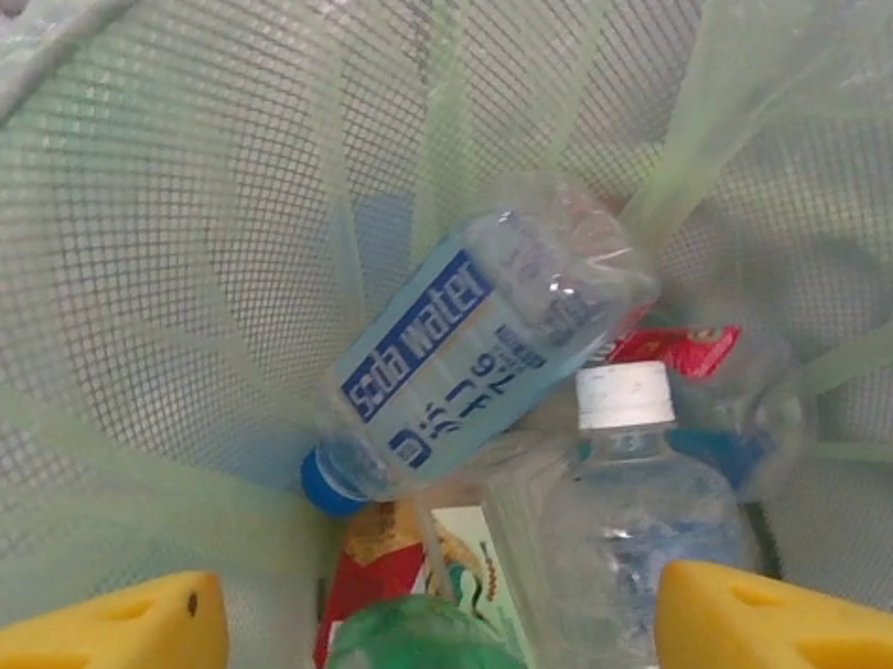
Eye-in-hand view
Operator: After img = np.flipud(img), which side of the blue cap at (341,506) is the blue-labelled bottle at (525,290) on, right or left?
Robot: right
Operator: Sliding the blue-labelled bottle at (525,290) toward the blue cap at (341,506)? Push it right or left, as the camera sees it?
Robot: left
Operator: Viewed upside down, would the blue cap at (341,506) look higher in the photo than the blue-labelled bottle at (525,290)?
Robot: yes
